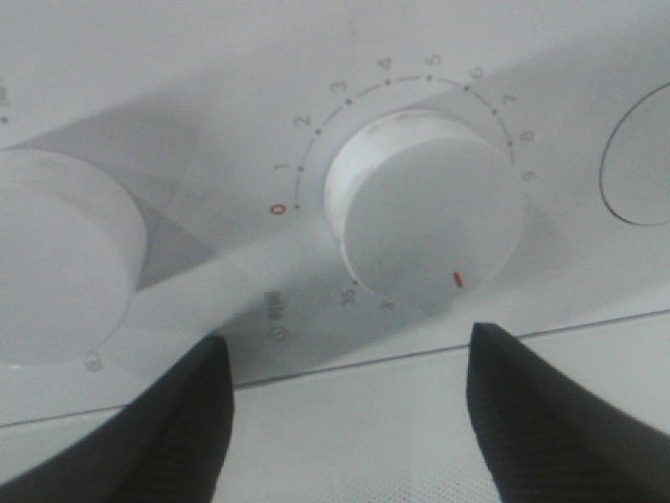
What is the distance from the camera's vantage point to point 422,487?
0.149 metres

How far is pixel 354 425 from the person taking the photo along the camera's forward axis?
0.135 m

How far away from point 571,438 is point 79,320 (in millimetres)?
82

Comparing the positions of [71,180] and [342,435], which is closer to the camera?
[71,180]

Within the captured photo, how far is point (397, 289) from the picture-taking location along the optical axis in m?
0.100

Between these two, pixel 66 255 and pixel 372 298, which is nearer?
pixel 66 255

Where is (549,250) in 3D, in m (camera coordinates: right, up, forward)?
(0.048, -0.004, 0.120)

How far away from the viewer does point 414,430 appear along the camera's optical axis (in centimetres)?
13.9

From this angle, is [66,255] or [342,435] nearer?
[66,255]

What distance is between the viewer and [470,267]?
0.101m

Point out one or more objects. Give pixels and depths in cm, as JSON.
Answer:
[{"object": "timer knob", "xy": [424, 215], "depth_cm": 9.4}]

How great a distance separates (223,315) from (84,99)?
0.051 metres

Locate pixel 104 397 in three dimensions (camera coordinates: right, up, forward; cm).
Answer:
(-5.3, -3.8, 12.0)

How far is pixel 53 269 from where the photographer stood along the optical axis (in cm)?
8.9

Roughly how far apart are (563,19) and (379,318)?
0.071 m

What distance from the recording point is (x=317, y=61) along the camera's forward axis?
0.310 ft

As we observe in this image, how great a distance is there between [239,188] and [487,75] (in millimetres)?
52

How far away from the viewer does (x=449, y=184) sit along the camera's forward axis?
0.092 meters
